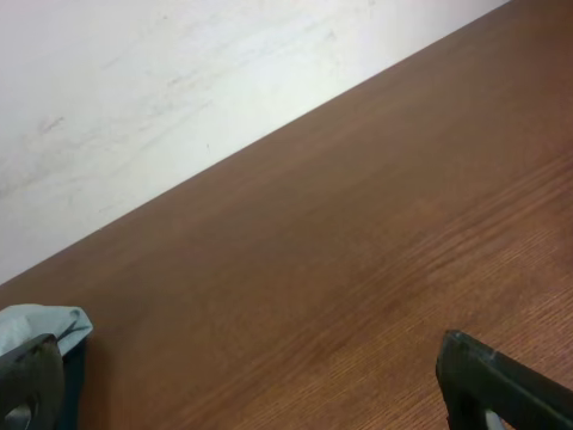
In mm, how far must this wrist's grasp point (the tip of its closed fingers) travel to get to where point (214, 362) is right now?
243

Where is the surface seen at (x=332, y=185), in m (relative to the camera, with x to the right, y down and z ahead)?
(0.053, -0.035, 0.469)

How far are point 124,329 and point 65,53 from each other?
36.5cm

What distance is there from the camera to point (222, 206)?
51.8 centimetres

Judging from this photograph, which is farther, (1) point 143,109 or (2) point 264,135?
(2) point 264,135

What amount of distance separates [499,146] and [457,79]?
0.678 ft

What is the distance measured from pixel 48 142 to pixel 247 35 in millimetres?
328

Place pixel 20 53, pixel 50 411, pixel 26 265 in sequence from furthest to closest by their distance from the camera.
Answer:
pixel 26 265 → pixel 20 53 → pixel 50 411

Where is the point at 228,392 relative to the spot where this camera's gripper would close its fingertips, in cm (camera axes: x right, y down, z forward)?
(-3.5, 10.0, 19.4)

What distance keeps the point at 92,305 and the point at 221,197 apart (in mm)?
215

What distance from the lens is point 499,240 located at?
32.5 cm

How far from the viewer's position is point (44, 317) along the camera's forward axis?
0.949 feet

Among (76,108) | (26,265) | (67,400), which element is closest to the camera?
(67,400)

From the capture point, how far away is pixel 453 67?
625mm

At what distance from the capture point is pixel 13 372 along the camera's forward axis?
72 millimetres

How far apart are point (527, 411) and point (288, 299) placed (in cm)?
28.3

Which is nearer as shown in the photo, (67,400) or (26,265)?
(67,400)

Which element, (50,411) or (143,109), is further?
(143,109)

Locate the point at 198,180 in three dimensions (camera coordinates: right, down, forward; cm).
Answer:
(-14.1, -5.4, 60.8)

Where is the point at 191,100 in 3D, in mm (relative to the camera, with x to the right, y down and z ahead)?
(-145, -174, 580)

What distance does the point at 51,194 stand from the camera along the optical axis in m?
0.542

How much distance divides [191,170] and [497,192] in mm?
434

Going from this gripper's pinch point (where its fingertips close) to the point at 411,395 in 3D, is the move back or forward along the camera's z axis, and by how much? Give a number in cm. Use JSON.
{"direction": "forward", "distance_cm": 15.4}

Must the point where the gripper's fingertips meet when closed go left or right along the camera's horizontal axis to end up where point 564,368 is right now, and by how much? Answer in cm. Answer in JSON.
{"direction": "right", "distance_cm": 16.8}

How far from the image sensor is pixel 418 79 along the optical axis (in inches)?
24.96

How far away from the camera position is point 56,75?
0.487m

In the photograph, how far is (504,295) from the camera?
0.285 meters
